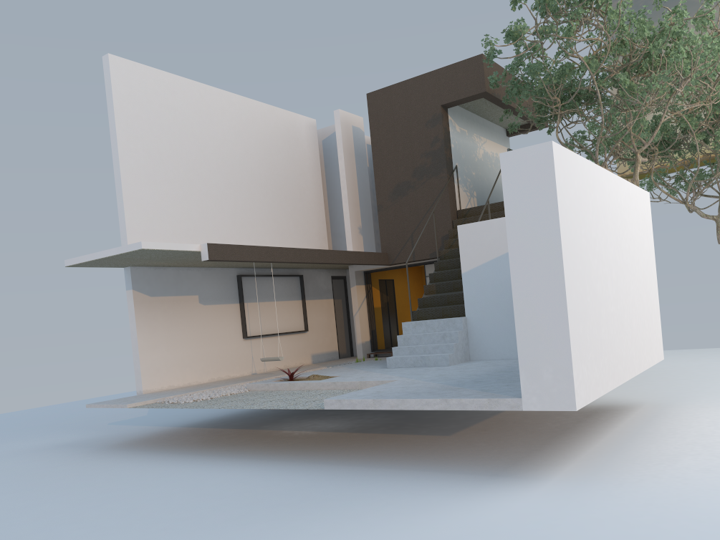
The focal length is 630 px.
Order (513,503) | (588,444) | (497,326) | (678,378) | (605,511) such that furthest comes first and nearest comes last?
1. (678,378)
2. (497,326)
3. (588,444)
4. (513,503)
5. (605,511)

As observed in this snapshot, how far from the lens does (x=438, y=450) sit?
23.8ft

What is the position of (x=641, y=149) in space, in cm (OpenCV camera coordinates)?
(481, -205, 1106)

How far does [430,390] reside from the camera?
6.91 m

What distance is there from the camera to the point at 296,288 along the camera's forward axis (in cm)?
1420

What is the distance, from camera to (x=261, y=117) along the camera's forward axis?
46.0ft

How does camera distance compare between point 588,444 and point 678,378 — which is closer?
point 588,444

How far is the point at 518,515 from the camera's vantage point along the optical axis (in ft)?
15.5

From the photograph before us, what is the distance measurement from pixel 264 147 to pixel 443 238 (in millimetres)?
4360

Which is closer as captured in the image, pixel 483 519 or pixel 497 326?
pixel 483 519

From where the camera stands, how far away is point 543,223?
18.5ft

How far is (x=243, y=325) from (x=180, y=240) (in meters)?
2.12

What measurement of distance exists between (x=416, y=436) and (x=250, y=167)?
753 centimetres

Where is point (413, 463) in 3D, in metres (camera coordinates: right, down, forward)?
(0.58, 2.10, 6.70)

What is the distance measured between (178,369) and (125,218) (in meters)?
2.79

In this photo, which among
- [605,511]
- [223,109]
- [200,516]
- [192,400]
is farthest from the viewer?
[223,109]

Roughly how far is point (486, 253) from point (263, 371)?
17.9 ft

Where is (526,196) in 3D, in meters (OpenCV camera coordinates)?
(1.49, -0.65, 5.73)

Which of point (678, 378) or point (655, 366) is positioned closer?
point (678, 378)

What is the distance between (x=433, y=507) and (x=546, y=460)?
178cm

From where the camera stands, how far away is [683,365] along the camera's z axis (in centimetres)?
1312

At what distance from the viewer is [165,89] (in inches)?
471

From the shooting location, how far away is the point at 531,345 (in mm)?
5674
